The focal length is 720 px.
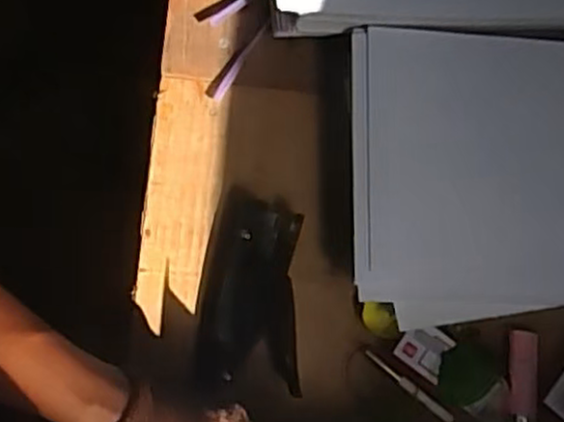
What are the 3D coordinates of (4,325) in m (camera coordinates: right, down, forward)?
(-0.150, 0.062, 0.379)

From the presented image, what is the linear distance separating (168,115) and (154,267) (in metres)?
0.133

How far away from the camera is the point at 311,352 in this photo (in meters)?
0.576

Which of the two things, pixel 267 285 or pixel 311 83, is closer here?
pixel 267 285

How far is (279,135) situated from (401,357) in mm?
213

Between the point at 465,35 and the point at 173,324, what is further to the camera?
the point at 465,35

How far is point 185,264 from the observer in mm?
576

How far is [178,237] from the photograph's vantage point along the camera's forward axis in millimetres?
580

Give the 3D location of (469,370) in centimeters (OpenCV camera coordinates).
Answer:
(14.6, 12.4, 56.1)

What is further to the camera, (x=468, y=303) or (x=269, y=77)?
(x=269, y=77)

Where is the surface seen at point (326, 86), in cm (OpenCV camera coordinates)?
(3.9, -10.8, 62.7)

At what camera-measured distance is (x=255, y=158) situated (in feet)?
2.038

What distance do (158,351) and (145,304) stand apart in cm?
4.0

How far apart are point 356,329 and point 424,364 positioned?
58 mm

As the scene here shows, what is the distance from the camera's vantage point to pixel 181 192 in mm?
589

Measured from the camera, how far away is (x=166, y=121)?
1.995ft

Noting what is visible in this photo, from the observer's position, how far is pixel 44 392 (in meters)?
0.380

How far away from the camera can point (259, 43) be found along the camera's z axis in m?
0.631

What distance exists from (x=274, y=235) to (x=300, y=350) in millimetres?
97

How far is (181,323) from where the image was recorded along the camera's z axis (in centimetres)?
56.0
